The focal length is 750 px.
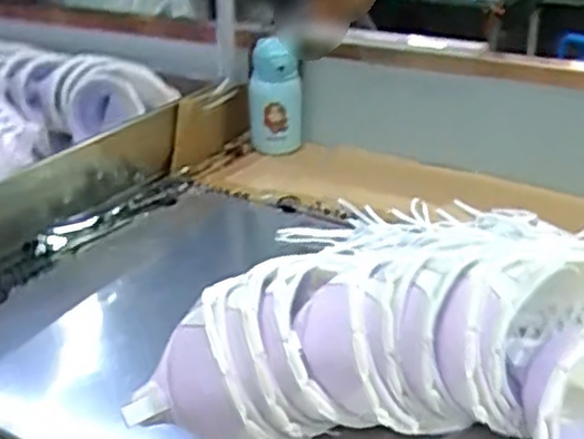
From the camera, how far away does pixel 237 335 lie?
0.588 meters

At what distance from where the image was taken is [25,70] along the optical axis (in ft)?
4.418

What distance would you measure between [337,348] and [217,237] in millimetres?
494

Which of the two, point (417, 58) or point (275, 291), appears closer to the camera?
point (275, 291)

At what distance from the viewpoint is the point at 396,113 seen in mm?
1190

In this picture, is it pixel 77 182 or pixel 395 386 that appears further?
pixel 77 182

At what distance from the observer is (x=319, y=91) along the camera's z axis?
1.153 meters

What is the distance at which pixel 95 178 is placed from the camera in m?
0.965

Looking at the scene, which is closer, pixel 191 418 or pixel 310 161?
pixel 191 418

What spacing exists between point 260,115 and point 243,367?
69.5 centimetres

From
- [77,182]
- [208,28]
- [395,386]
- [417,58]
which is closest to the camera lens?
[395,386]

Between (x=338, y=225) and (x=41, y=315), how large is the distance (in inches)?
14.91

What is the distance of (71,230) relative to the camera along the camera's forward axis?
3.080ft

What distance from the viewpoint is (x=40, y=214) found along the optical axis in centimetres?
94.9

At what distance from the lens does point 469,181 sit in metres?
1.086

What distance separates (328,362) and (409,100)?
0.668 meters

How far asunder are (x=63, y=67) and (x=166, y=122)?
315 mm

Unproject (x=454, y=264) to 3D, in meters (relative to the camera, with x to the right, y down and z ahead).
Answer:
(0.136, 0.038, 0.623)

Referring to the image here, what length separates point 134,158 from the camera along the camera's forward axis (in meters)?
1.009

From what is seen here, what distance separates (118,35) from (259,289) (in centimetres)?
91.2

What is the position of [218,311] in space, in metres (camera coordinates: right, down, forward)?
(-0.059, 0.074, 0.600)

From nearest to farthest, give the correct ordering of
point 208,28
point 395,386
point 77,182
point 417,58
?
point 395,386 → point 77,182 → point 417,58 → point 208,28

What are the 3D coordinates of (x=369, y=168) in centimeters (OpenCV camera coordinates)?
(12.0, -7.8, 115.1)
